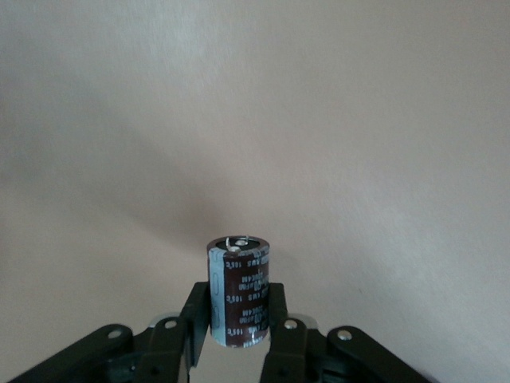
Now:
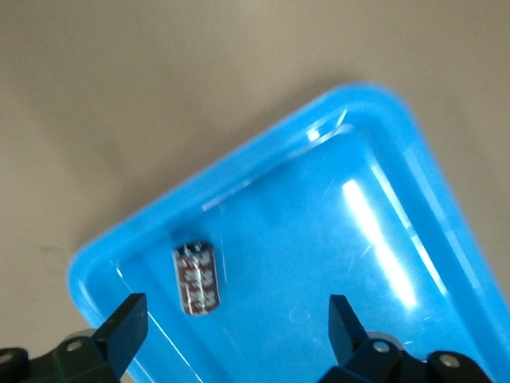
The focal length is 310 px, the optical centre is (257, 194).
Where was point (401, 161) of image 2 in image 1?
out of view
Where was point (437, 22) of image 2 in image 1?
[466, 320]
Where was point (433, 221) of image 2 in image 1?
out of view
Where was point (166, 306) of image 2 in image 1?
out of view
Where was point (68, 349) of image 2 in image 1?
on the gripper
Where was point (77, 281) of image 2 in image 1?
out of view
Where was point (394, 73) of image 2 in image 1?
[442, 362]
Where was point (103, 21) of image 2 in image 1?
out of view
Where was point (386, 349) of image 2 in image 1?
on the gripper
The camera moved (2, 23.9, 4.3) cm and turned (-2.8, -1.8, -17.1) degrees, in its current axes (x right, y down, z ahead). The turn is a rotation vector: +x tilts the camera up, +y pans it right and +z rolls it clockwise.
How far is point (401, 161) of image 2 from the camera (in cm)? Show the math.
Match in image 1: out of view, so can't triangulate
Estimated depth ≈ 19.3 cm
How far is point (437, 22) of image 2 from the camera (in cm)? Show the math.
Match in image 1: (466, 320)
Lens distortion: small
Corrected for the turn = (466, 320) rotated by (2.8, 1.8, 17.1) degrees = (431, 362)
Parallax in y = 362 - 22 = 340 px
Pixels from centre = 362 - 194 = 168 px
Depth = (focal length * move down - pixels from centre * move ahead) / parallax = (310 * 23.9 - 168 * 4.3) / 340 = (7409 - 722.4) / 340 = 6686.6 / 340 = 19.7 cm
